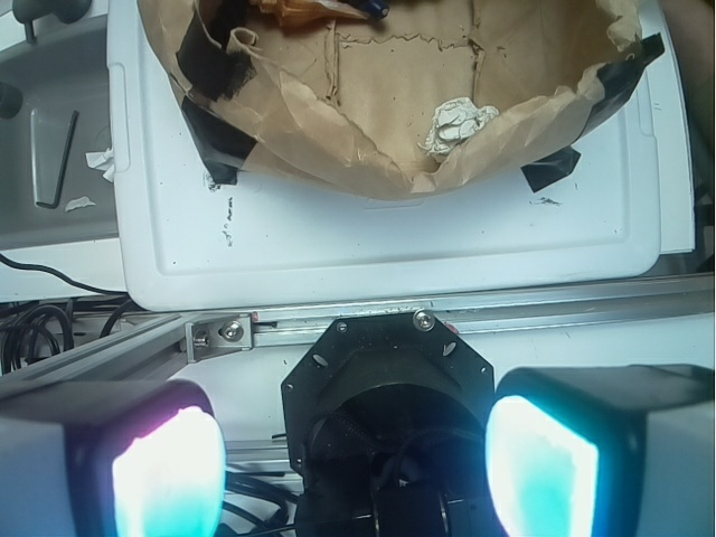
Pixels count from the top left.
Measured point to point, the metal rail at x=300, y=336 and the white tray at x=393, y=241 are 95 mm apart.
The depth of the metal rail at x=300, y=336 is 264 mm.
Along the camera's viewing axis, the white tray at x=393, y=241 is 264 mm out.
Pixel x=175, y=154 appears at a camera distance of 279 mm.
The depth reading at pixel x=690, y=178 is 247 mm.
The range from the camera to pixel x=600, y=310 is 250 mm.
